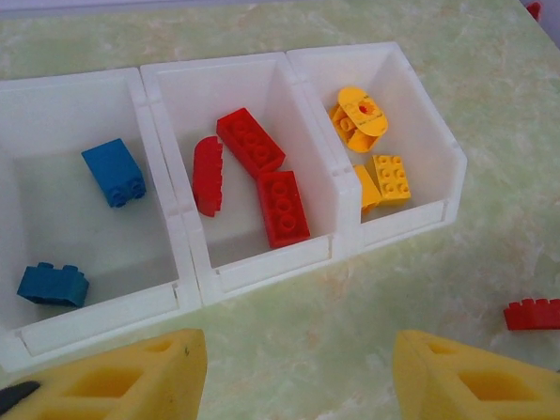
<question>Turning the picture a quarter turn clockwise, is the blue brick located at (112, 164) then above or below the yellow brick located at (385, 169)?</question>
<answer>above</answer>
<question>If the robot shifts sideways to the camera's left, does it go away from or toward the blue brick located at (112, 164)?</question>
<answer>toward</answer>
